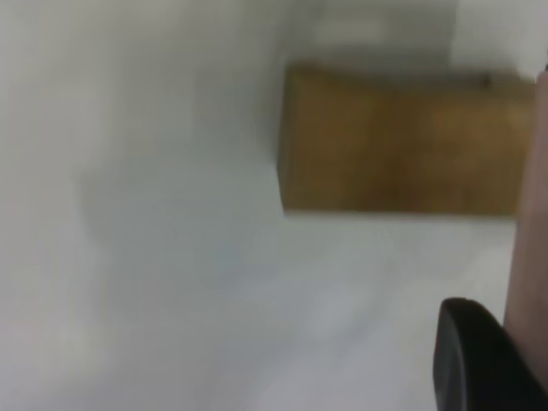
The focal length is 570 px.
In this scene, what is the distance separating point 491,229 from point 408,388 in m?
0.080

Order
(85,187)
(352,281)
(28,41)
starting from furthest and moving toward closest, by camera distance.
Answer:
(352,281) → (85,187) → (28,41)

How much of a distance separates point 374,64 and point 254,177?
0.053 m

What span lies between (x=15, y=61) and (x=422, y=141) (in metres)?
0.120

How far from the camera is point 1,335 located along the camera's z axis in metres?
0.218

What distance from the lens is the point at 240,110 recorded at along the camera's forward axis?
0.600 feet

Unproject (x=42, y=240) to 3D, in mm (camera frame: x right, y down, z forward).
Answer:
(-79, 12, 201)

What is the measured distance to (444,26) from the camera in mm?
175

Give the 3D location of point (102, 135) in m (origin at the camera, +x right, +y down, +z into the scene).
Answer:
(-0.054, -0.022, 0.184)

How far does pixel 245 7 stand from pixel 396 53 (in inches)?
1.88

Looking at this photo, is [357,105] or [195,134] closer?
[357,105]

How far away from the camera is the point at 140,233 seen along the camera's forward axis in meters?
0.201

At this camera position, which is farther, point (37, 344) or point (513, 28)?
point (37, 344)

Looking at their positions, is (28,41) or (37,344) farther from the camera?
(37,344)

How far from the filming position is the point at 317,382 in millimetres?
239

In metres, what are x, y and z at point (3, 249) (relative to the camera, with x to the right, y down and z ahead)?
(-0.093, 0.015, 0.201)

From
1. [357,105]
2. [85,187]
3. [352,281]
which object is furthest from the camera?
[352,281]

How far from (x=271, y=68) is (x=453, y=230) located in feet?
0.292

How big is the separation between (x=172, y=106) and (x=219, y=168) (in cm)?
2.5

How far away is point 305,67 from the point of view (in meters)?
0.176

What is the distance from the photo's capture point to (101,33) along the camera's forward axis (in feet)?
0.558

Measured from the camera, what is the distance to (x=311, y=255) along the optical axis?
0.209 m

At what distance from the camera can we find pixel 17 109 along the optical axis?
179 millimetres
